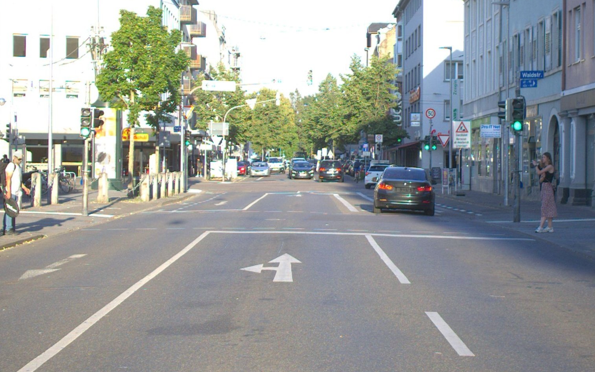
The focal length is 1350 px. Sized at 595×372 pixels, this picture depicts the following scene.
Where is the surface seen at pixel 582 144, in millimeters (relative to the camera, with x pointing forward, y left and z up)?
(46942, -9945, 1424)

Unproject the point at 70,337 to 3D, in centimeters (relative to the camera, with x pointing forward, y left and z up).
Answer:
(1140, 191, -127)

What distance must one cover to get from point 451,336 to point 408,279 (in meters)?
5.03

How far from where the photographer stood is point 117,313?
12871 mm

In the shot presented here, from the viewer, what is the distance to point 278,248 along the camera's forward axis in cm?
2152

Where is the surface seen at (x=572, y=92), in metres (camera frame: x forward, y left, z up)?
(48.10, -9.86, 3.32)

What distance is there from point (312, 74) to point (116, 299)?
5917cm

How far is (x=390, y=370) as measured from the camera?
9.52 meters

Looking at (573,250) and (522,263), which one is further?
(573,250)

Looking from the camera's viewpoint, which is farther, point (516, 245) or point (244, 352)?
point (516, 245)

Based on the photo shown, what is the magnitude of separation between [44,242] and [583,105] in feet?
84.7

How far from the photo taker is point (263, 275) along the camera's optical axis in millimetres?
16804

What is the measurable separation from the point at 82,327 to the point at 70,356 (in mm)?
1728

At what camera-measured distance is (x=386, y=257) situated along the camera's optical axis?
66.0 feet

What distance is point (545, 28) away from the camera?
5402 cm

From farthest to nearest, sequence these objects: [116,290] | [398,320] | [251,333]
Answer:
[116,290]
[398,320]
[251,333]

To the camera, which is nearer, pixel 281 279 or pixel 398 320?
pixel 398 320

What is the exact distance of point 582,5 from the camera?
46703mm

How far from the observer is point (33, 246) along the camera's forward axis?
23.3 meters

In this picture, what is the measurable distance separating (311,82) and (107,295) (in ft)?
191

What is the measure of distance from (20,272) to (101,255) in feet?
9.42

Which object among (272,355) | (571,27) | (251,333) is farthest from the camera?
(571,27)

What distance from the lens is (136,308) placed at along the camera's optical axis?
13.3 metres
